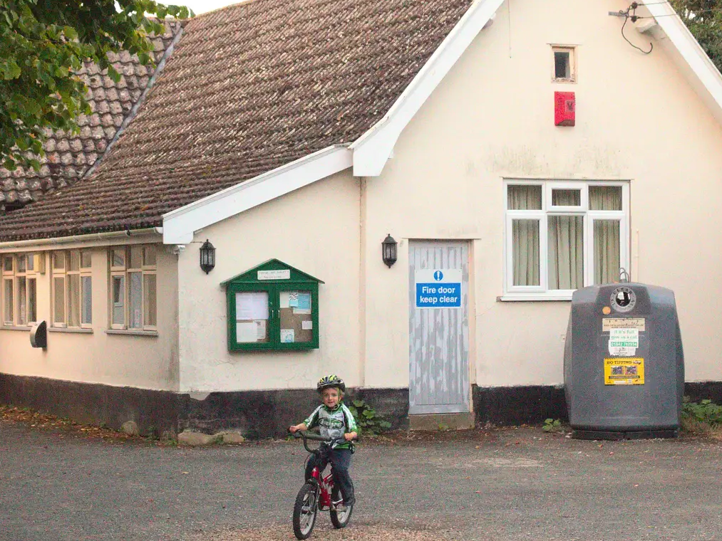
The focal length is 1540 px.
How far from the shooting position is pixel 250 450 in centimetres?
1823

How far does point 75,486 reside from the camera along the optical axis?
1496 centimetres

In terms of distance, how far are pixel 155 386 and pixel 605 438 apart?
5.67 meters

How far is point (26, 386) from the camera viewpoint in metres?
24.1

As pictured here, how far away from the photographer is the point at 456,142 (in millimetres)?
20509

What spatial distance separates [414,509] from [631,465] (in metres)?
4.04

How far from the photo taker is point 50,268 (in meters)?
23.3

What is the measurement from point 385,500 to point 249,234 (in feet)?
19.2

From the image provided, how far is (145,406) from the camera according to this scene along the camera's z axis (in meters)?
19.7

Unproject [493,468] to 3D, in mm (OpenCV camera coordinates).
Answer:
(1408, 2112, 16526)

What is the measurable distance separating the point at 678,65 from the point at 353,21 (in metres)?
4.90

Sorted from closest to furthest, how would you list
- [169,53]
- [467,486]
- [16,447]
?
[467,486], [16,447], [169,53]

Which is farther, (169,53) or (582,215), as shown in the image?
(169,53)

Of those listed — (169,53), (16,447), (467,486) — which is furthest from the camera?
(169,53)

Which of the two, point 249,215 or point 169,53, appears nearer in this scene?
point 249,215

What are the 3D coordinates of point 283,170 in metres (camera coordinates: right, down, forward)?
(-0.95, -1.23, 18.92)

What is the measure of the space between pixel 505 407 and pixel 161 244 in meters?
5.17

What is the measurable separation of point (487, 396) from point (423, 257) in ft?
6.72

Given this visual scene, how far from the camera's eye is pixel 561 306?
832 inches

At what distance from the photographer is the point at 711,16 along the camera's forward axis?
29725 mm

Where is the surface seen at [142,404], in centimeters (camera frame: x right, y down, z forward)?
(-281, 173, 1976)

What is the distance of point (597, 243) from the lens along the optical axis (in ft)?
70.4
